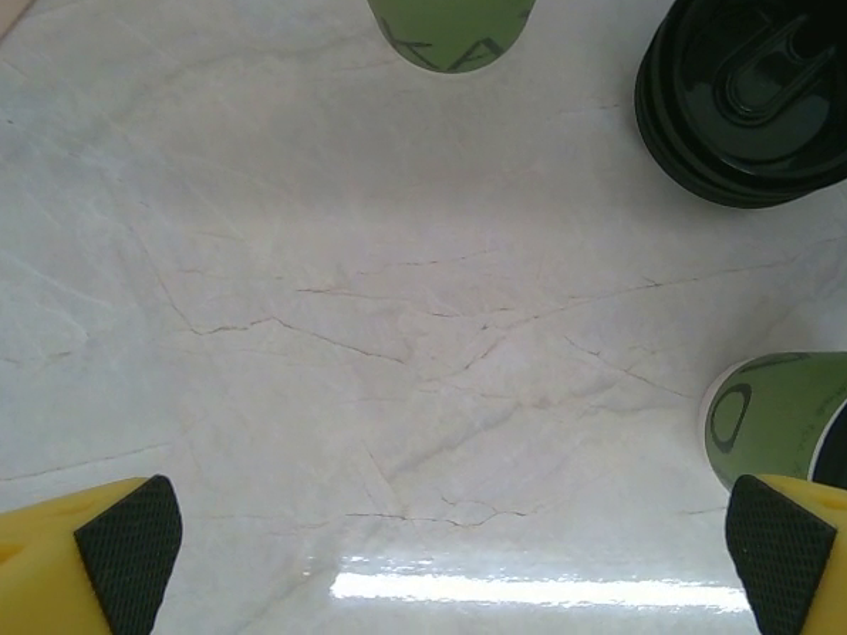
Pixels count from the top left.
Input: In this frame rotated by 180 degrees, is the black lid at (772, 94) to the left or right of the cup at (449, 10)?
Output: Left
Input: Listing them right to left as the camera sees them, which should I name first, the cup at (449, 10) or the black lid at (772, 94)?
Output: The black lid
